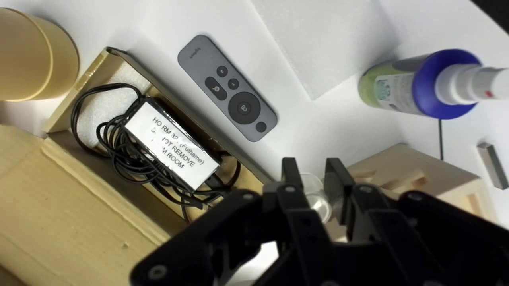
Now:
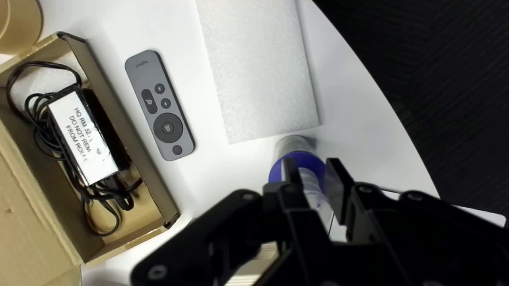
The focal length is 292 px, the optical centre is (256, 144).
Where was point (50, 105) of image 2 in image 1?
[126, 126]
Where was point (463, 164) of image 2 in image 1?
hidden
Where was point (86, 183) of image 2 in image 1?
[190, 191]
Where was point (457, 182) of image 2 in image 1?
hidden
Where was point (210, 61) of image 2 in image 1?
[264, 22]
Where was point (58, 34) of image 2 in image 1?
[107, 50]
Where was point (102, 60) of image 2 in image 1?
[152, 65]
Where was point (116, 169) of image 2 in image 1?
[216, 165]
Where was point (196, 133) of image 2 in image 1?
[273, 104]
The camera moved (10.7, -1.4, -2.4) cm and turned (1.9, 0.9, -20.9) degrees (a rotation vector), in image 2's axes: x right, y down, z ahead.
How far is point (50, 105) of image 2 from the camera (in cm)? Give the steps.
Same point in image 1: (126, 126)
Lens distortion: small
Without the rotation = (126, 126) rotated by (-1.9, -0.9, 20.9) degrees = (134, 89)
Disparity in x = 134 - 50 = 84 px
Pixels from centre = 134 - 256 = -122 px
Depth = (focal length × move right - pixels from centre × move ahead) / disparity = (292 × 10.7 - (-122) × (-2.4)) / 84 = (3124.4 - 292.8) / 84 = 2831.6 / 84 = 33.7 cm
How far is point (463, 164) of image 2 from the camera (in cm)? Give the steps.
Same point in image 1: hidden, so can't triangulate
Depth ≈ 112.4 cm
